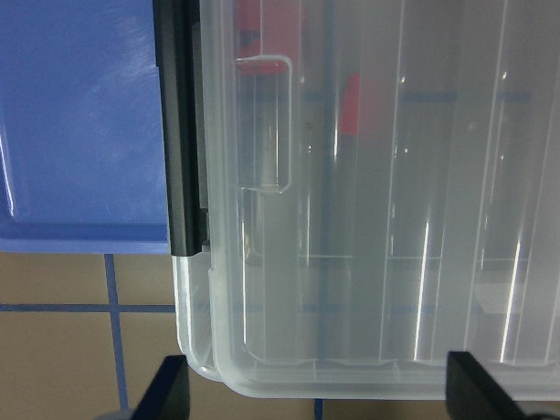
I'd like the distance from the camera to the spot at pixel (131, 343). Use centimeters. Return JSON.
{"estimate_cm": 52.5}
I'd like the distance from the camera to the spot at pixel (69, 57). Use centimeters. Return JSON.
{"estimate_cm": 43.0}
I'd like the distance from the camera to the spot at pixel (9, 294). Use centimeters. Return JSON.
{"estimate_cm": 50.8}
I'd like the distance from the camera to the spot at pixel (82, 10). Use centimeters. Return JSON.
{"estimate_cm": 41.8}
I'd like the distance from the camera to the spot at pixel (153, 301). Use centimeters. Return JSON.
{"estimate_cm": 50.8}
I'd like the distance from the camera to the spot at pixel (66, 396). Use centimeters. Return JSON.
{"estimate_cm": 55.0}
